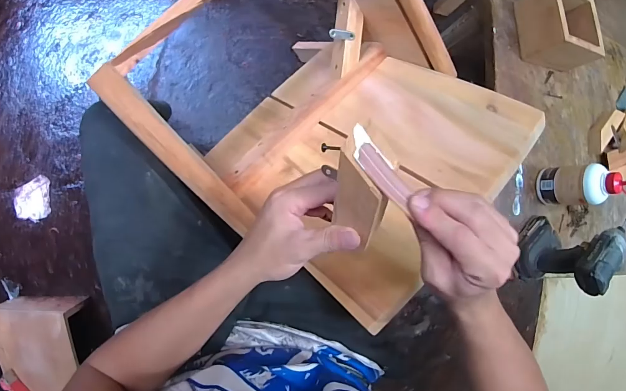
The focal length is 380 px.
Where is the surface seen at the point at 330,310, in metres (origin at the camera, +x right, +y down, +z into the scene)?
(0.026, 0.164, 0.532)

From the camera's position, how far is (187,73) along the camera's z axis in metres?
1.048

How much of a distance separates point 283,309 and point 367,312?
0.409 feet

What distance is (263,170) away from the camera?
2.172 ft

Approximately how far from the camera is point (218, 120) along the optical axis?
42.12 inches

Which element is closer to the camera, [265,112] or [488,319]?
[488,319]

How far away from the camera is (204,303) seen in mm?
347

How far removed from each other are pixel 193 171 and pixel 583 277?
566 millimetres

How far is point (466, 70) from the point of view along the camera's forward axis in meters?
1.183

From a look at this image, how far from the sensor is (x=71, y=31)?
0.998 metres

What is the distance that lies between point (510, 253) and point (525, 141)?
286mm

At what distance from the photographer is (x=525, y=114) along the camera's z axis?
49.8 centimetres

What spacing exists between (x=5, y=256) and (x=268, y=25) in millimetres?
1173

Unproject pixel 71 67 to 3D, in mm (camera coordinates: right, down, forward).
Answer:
(-773, -403, 1000)

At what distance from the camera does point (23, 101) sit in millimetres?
981

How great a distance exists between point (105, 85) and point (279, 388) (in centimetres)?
38.0

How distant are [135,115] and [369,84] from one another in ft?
1.460

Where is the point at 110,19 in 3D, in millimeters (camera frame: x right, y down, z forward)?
(-655, -565, 1020)

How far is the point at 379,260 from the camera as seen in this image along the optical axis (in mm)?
485
